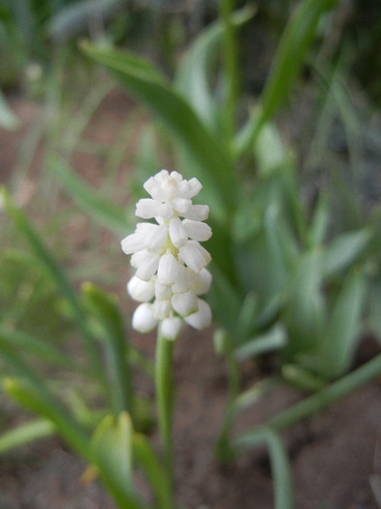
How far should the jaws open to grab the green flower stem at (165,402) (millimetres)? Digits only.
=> 3
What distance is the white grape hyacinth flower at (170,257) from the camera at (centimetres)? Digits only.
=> 13.0
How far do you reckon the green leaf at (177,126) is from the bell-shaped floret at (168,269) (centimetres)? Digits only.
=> 11.6
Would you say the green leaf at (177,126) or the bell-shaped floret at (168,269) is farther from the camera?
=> green leaf
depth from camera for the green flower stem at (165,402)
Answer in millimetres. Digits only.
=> 166
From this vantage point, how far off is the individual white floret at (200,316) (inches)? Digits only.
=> 5.7
